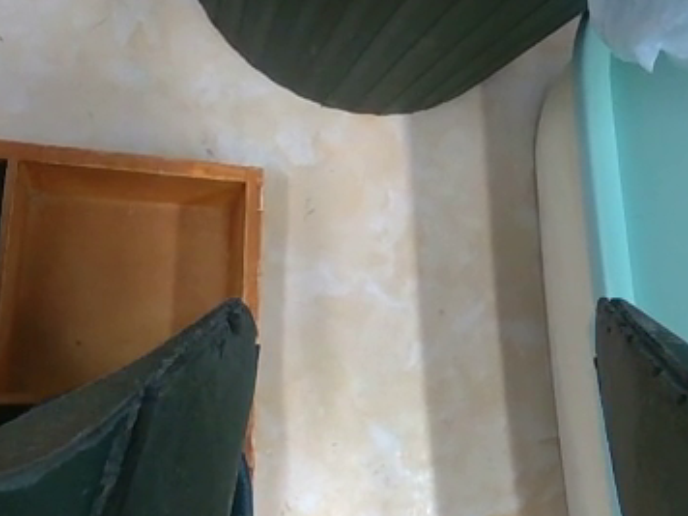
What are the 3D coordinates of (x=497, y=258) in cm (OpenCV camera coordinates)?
(7.7, 0.0, 37.4)

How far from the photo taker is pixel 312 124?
36.1 centimetres

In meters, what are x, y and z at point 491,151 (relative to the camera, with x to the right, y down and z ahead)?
(0.077, -0.055, 0.385)

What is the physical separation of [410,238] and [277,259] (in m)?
0.066

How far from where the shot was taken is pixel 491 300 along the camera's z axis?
36.9cm

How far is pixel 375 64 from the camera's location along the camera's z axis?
0.302 metres

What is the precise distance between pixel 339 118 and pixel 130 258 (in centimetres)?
11.6

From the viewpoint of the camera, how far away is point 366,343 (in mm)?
348

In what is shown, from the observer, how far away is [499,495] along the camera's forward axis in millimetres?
352

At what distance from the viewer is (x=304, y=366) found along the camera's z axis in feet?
1.112

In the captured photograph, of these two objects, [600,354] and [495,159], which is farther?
[495,159]

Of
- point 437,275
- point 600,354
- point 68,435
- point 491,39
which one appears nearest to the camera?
point 68,435

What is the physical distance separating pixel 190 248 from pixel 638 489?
0.806 feet

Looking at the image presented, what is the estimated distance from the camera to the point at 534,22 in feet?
0.885

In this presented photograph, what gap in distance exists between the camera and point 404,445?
344 millimetres

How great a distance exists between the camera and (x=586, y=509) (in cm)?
31.5

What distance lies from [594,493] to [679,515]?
0.718 feet

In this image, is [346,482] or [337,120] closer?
[346,482]

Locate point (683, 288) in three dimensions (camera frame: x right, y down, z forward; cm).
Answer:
(12.3, 1.1, 26.4)

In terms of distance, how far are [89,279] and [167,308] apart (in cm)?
3.3

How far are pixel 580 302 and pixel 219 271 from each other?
0.153m

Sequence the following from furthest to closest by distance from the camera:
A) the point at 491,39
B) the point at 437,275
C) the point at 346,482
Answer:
the point at 437,275, the point at 346,482, the point at 491,39
